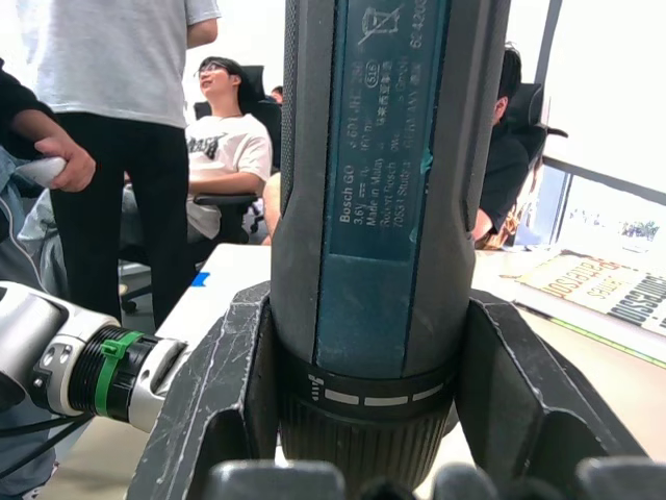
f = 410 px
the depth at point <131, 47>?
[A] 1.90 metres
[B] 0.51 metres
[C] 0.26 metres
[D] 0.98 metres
[D] 0.98 metres

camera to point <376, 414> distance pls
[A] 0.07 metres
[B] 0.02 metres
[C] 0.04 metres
[A] 0.07 metres

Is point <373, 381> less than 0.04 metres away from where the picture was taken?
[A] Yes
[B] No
[B] No

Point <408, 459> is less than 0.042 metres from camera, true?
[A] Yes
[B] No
[B] No

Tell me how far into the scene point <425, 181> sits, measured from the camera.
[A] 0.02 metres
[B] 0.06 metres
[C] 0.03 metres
[B] 0.06 metres

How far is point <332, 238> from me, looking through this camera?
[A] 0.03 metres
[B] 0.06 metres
[B] 0.06 metres

